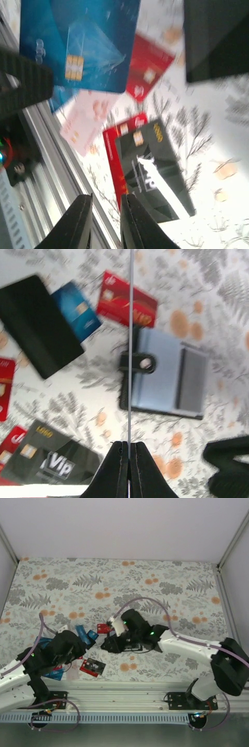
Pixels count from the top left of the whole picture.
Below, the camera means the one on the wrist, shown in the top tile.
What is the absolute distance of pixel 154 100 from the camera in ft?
0.687

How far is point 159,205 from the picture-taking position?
19.2cm

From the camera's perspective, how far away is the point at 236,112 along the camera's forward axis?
0.171 meters

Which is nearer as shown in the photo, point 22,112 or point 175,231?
point 175,231

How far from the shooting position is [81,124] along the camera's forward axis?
25.7 cm

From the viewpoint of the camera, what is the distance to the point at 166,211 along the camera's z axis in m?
0.188

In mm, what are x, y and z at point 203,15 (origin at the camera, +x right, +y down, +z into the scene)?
(66, -92, 195)

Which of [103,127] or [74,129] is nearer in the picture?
[103,127]

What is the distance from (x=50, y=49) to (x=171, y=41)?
0.450 feet

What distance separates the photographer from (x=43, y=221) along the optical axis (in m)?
0.264

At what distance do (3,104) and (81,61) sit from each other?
42 mm

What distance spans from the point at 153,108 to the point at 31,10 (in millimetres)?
136

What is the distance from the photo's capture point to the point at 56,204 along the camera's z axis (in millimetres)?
259

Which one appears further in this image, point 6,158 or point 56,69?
point 6,158

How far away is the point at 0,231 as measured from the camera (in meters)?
0.309

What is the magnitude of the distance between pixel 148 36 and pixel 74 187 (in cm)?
18.1

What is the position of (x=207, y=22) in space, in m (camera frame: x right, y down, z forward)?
(0.068, -0.085, 0.192)
